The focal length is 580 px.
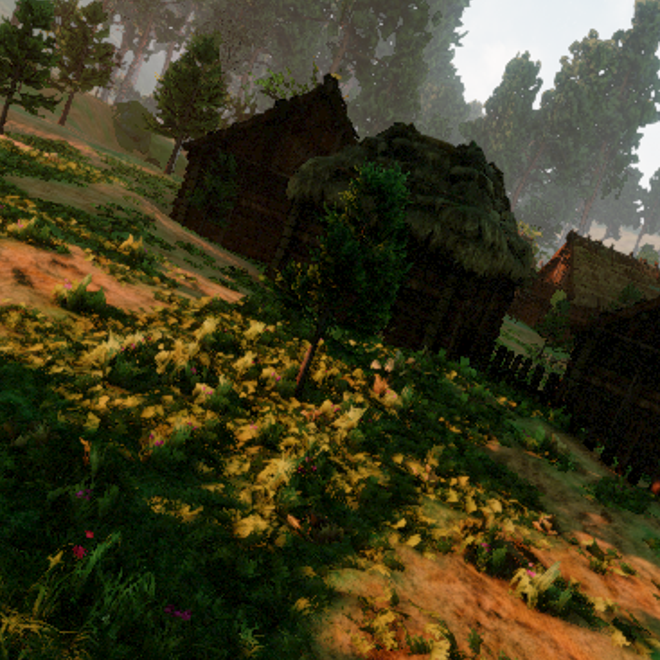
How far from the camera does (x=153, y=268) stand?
1309 cm

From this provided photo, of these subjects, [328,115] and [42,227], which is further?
[328,115]

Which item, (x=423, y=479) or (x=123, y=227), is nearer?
(x=423, y=479)

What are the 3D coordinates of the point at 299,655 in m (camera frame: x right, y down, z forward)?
(-0.18, 2.19, 3.97)

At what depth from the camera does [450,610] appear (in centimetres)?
499

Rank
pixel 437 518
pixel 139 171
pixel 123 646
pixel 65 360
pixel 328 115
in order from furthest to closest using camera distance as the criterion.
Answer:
pixel 139 171, pixel 328 115, pixel 65 360, pixel 437 518, pixel 123 646

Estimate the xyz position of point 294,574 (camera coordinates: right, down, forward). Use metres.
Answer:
(-0.26, 1.97, 4.74)

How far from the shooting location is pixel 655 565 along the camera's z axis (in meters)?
7.15

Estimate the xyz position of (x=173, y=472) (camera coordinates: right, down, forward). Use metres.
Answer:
(-1.44, 1.34, 5.69)

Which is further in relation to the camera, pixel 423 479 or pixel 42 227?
pixel 42 227

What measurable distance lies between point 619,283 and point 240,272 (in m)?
33.1

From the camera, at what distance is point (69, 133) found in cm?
3872

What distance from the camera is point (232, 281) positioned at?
1628cm

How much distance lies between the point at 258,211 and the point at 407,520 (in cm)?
1997

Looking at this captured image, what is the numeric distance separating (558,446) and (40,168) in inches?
661

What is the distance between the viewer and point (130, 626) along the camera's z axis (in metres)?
3.67

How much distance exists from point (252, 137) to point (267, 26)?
2580 inches

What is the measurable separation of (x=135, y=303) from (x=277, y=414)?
4.10 meters

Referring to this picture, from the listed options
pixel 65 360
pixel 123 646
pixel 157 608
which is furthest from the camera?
pixel 65 360

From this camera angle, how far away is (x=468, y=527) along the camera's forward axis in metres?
6.21

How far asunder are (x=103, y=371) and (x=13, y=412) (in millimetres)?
1498

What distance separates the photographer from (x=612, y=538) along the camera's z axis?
7.58 meters

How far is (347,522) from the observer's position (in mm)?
5773
